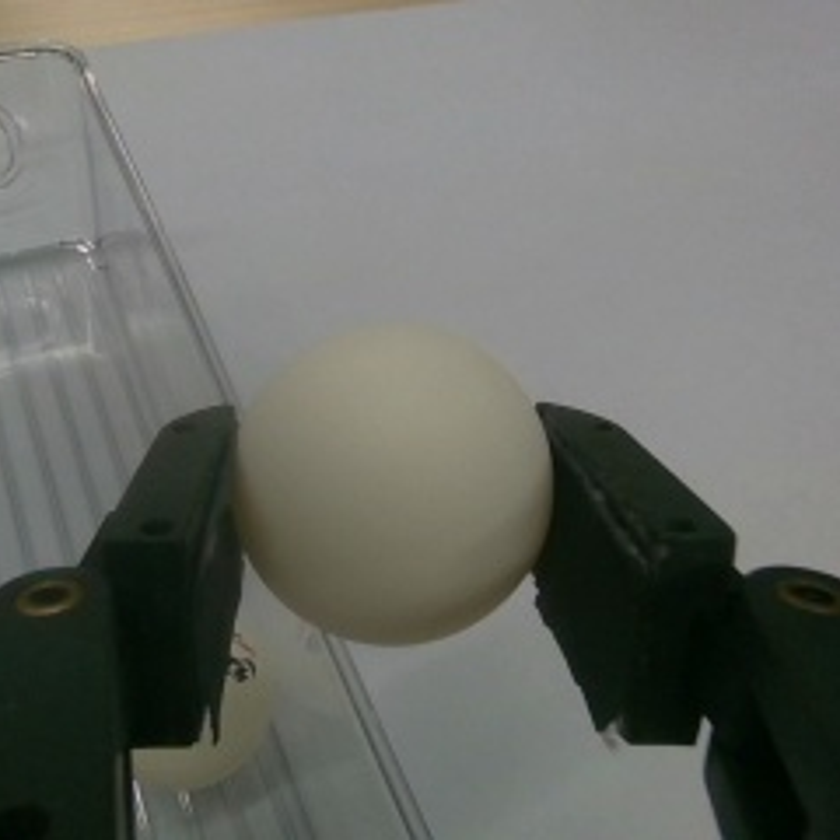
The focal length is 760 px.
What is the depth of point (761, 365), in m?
0.279
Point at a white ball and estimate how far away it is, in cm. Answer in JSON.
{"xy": [183, 768], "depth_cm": 17.1}
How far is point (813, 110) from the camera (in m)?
0.383
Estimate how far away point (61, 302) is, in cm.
25.3
